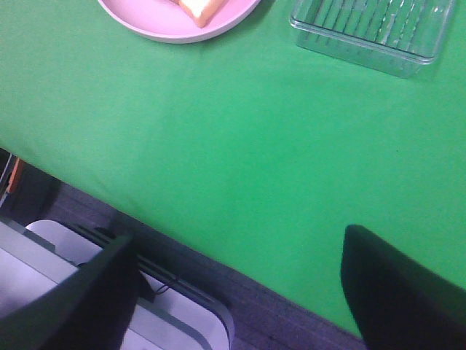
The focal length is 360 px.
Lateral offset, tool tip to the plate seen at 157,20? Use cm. Left: 7.5 centimeters.
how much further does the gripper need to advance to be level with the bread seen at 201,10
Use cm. 30.5 centimeters.
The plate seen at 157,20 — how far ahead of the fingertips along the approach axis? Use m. 0.325 meters.
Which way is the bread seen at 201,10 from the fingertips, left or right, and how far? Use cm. Left: 2.7 centimeters.
